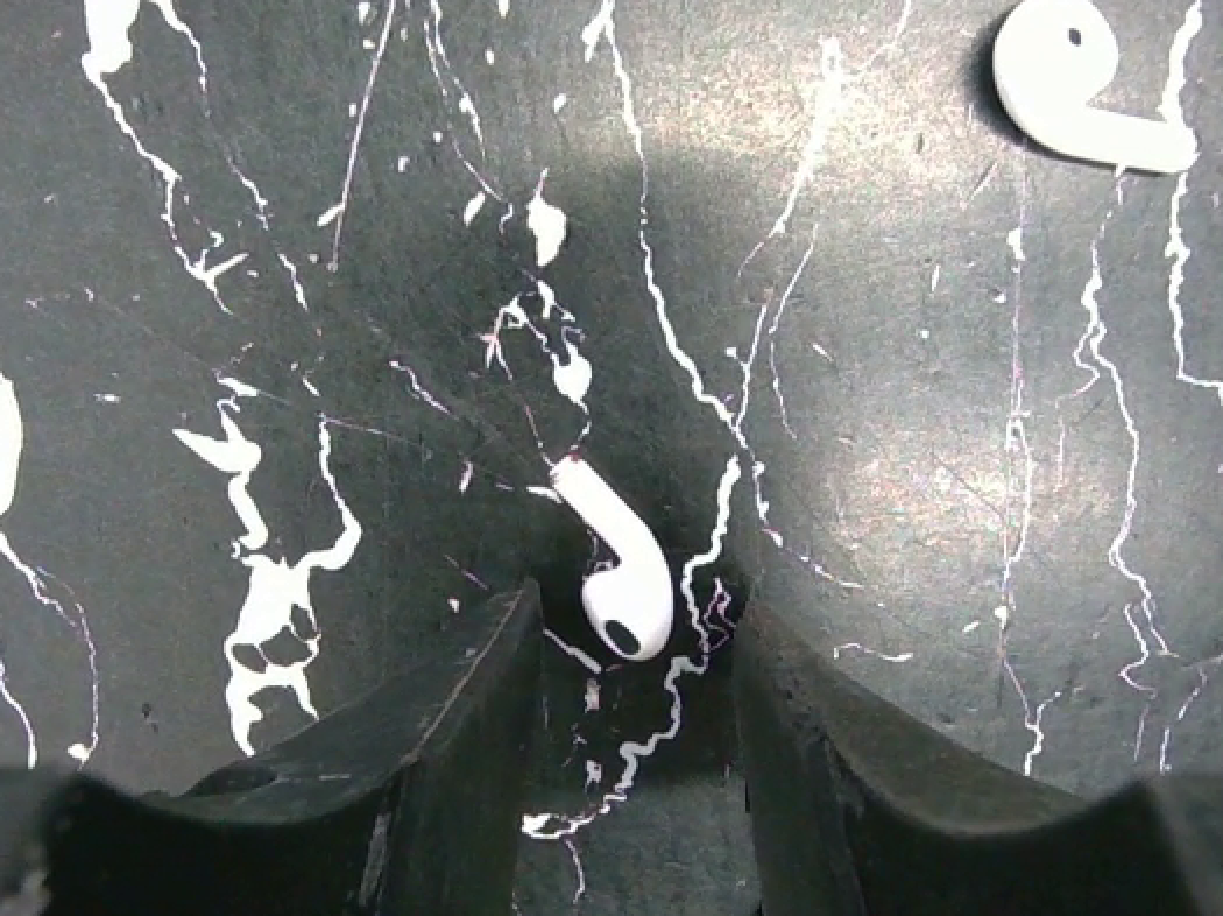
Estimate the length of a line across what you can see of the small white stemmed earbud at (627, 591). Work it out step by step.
Real size ≈ 2.9 cm
Opposite edges: (597, 474), (644, 657)
Size in the image = √((644 − 597)² + (657 − 474)²) = 189 px
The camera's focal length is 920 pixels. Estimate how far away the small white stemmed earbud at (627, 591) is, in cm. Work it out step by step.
Depth = focal length × real size / size in the image = 920 × 2.9 / 189 = 14.1 cm
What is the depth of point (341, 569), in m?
0.15
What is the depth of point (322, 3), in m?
0.13
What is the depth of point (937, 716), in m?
0.16
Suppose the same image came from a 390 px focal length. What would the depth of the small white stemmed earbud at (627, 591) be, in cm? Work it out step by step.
Depth = focal length × real size / size in the image = 390 × 2.9 / 189 = 6.0 cm
